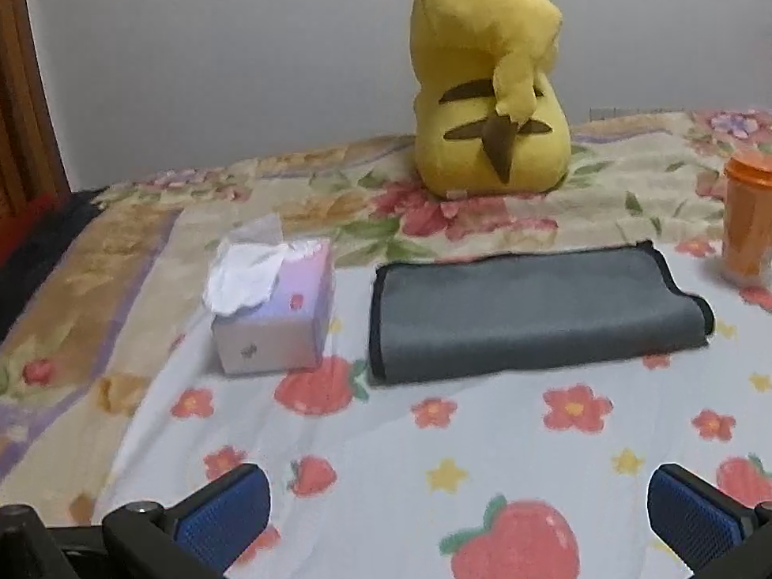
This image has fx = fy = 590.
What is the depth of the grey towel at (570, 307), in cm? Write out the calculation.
True size ≈ 29.8 cm
Edge pixels: (370, 325), (700, 297)
Apparent size = √((700 - 370)² + (325 - 297)²) = 331 px
Distance from the camera = focal length × true size / apparent size = 590 × 29.8 / 331 = 53.1 cm
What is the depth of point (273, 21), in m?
1.507
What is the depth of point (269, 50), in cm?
155.2
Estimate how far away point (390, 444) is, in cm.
41.7
